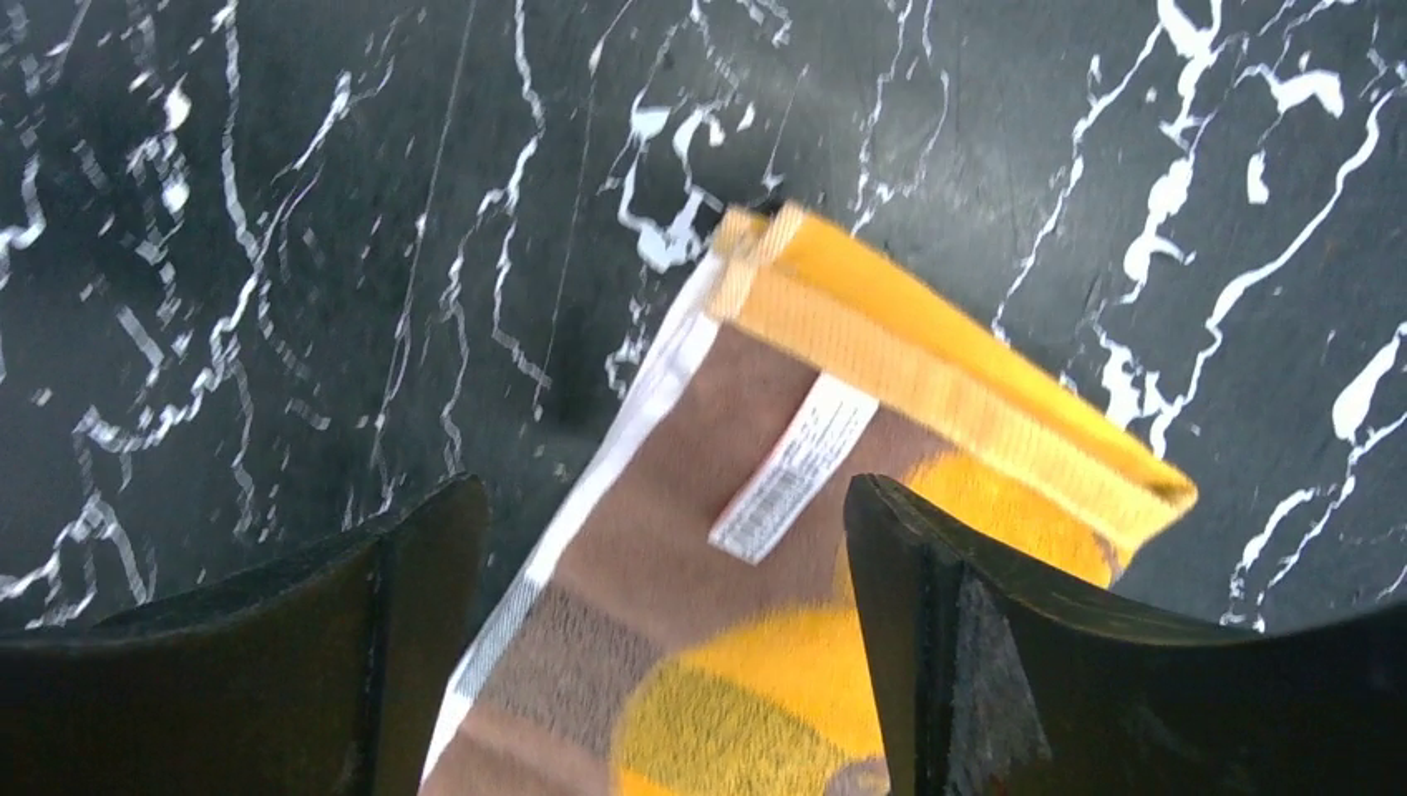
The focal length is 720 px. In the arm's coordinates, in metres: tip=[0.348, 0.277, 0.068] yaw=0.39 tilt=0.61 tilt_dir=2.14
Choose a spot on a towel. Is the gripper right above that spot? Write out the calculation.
Towel: pixel (661, 675)
Spot straight below the gripper: (686, 435)
Error right in the picture: about -0.009 m
Error up in the picture: about -0.074 m
Picture right, in the arm's axes = (cos(yaw), sin(yaw)) = (cos(0.39), sin(0.39)) = (0.925, 0.380)
Picture up, in the arm's axes = (-sin(yaw), cos(yaw)) = (-0.380, 0.925)
Move = error right * picture right + error up * picture up = -0.009 * (0.925, 0.380) + (-0.074) * (-0.380, 0.925) = (0.020, -0.072) m
Goal = tip + move = (0.348, 0.277) + (0.020, -0.072) = (0.368, 0.205) m
Length of the move = sqrt(0.020^2 + (-0.072)^2) = 0.075 m
Lined up (within 0.02 m)? 0.075 >= 0.02, so no
